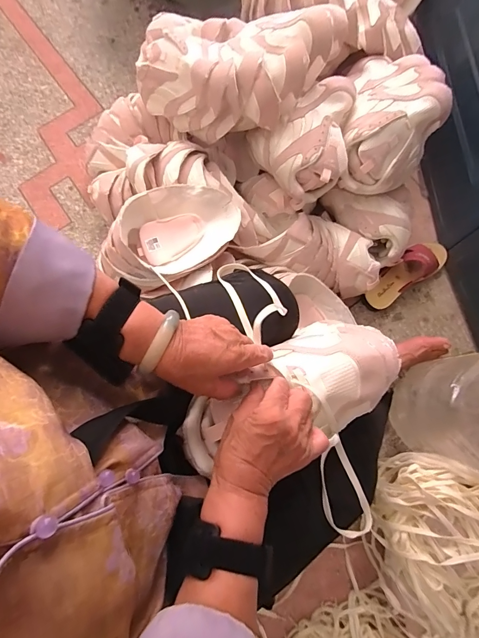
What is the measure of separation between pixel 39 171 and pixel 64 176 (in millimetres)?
73

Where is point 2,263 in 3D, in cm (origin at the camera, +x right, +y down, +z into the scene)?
(-16.8, -3.9, 24.5)

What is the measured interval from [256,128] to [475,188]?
18.47 inches

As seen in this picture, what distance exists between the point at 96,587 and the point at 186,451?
198 millimetres

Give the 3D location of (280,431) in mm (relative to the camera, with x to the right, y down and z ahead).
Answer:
(35, 97, 298)

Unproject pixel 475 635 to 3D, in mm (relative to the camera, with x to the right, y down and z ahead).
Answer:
(409, 550, 601)

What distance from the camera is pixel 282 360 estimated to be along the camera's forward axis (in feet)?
1.302

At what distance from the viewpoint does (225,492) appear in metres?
0.288

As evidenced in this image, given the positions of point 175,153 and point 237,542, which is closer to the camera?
point 237,542

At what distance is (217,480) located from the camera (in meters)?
0.299

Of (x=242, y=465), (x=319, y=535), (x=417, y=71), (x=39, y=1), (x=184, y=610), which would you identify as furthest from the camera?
(x=39, y=1)

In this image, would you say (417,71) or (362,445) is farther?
(417,71)

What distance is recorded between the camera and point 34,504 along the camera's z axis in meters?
0.174

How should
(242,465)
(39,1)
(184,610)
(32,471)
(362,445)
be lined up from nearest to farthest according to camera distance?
(32,471) < (184,610) < (242,465) < (362,445) < (39,1)

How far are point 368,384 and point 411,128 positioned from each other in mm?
531

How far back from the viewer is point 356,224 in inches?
29.40

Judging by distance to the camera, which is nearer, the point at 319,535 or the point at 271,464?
the point at 271,464

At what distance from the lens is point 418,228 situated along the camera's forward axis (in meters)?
0.860

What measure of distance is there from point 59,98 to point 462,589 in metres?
1.419

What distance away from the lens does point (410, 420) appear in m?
0.739

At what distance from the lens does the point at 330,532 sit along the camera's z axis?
40.2 cm

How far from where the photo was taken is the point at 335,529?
1.299 ft

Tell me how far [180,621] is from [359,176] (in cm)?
72.0
